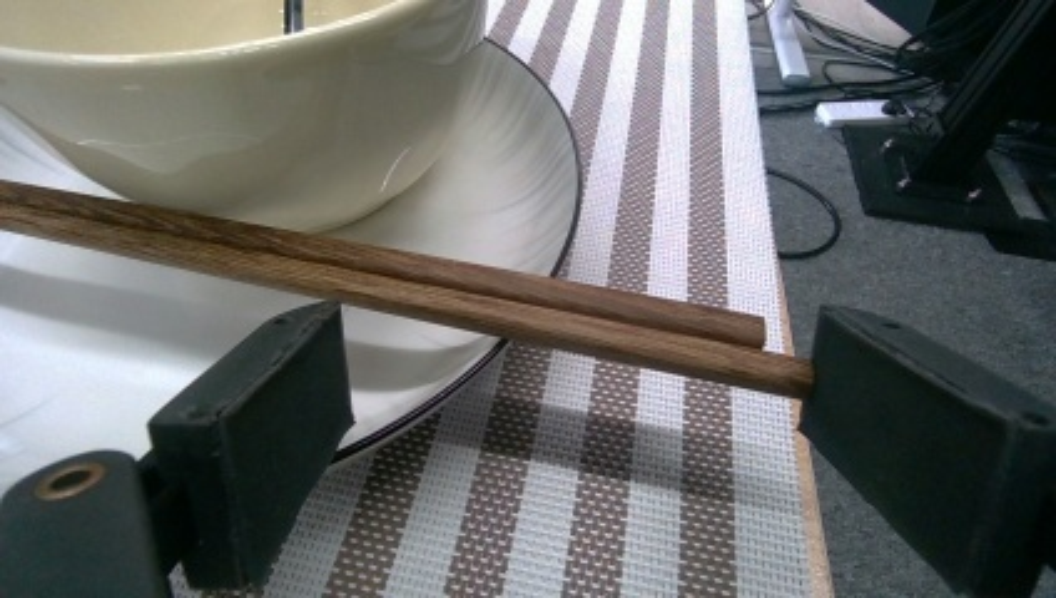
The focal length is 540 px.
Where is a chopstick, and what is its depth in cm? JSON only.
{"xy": [541, 310], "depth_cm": 10.0}
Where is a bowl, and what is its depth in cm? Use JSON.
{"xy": [230, 118], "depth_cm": 9.5}
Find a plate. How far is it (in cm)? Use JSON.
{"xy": [118, 325], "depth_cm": 13.3}
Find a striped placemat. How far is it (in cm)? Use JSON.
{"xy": [598, 479], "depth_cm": 11.9}
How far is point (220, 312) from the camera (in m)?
0.136
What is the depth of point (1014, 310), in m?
0.945
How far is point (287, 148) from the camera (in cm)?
10.5
